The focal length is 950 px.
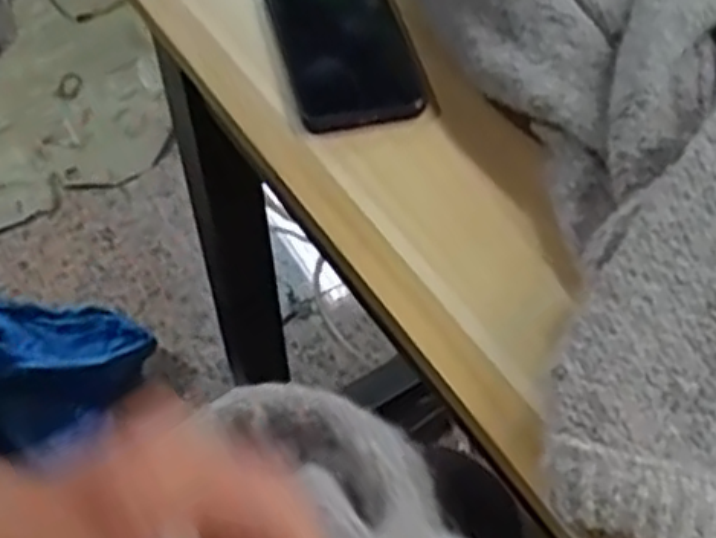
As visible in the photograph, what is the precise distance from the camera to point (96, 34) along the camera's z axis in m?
1.667

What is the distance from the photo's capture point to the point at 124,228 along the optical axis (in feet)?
4.661

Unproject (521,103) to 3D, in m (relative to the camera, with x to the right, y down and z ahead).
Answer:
(0.093, -0.094, 0.541)

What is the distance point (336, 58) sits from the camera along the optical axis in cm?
59.4

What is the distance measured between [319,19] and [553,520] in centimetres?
35.9

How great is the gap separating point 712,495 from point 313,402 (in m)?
0.191

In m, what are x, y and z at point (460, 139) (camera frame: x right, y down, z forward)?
(0.062, -0.078, 0.576)

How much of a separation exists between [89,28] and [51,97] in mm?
173

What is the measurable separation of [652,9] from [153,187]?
3.519 ft

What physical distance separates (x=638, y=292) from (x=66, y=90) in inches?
52.62

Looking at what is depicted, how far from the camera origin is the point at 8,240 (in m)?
1.406

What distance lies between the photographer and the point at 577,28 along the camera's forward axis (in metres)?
0.542

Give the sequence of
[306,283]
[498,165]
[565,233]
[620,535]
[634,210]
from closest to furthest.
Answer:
[620,535], [634,210], [565,233], [498,165], [306,283]

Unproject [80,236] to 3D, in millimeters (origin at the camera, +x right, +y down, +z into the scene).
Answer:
(-408, -47, 1410)

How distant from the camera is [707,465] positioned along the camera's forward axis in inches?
15.94

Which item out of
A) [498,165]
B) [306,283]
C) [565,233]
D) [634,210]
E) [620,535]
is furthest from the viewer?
[306,283]

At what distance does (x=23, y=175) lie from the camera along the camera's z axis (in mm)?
1440

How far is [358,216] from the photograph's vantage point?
1.747 feet

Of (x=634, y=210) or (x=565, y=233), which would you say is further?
(x=565, y=233)

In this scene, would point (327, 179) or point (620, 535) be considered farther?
point (327, 179)

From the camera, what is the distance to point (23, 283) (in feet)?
4.542

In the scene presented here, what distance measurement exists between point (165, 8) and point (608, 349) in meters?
0.356

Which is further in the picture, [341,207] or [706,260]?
[341,207]
